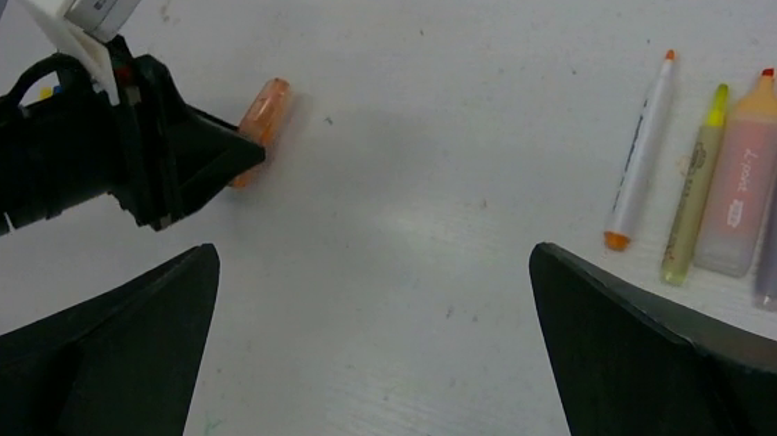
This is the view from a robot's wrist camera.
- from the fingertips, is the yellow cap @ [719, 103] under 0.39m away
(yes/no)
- Yes.
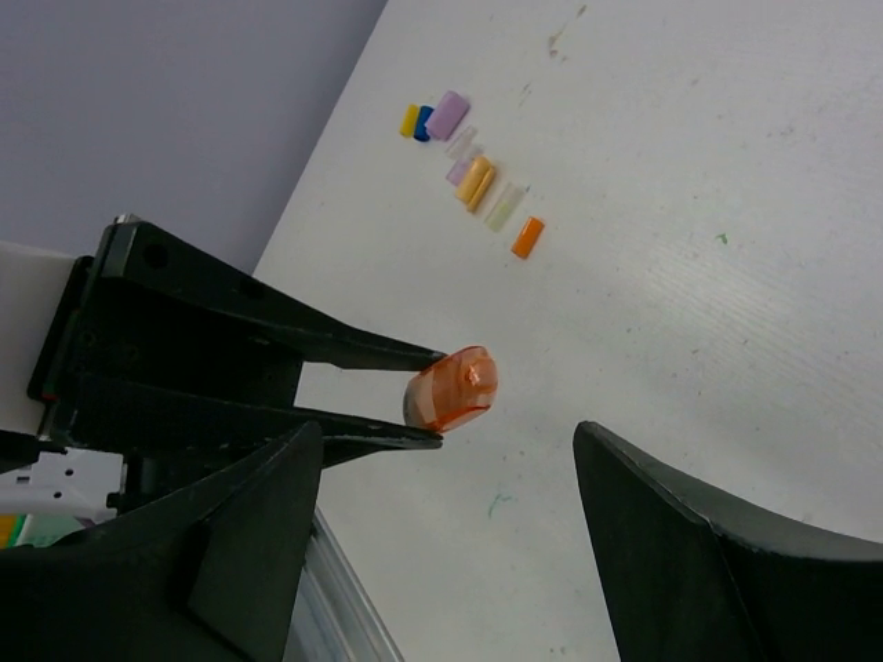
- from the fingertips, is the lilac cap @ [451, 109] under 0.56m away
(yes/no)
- Yes.
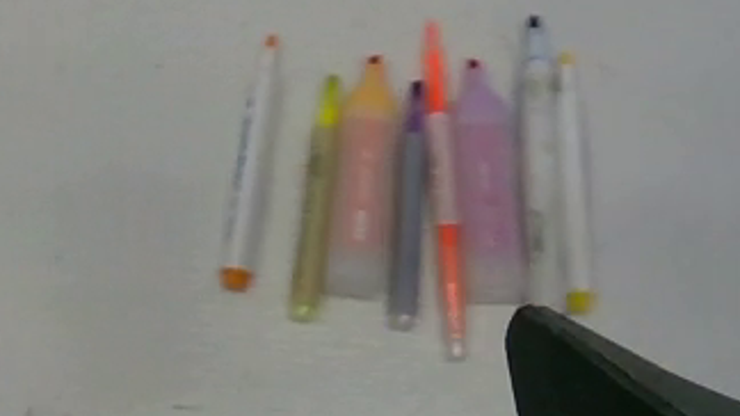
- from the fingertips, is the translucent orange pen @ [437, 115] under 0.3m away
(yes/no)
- Yes.
